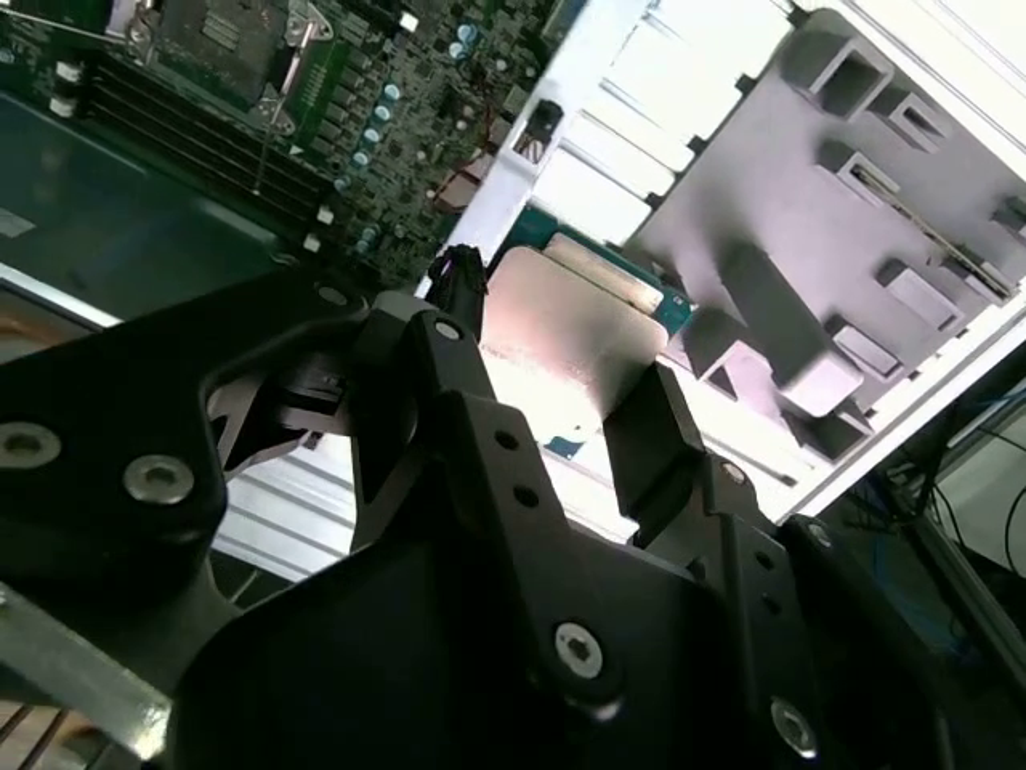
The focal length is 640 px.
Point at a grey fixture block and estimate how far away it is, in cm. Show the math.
Position in the image: (839, 71)
Opposite edges: (812, 99), (860, 39)
Span in the image = √((860 - 812)² + (99 - 39)²) = 77 px
Real span ≈ 4.0 cm
Depth = focal length · real span / span in the image = 640 · 4.0 / 77 = 33.2 cm
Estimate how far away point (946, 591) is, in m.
1.095
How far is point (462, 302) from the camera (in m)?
0.130
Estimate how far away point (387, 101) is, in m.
0.347
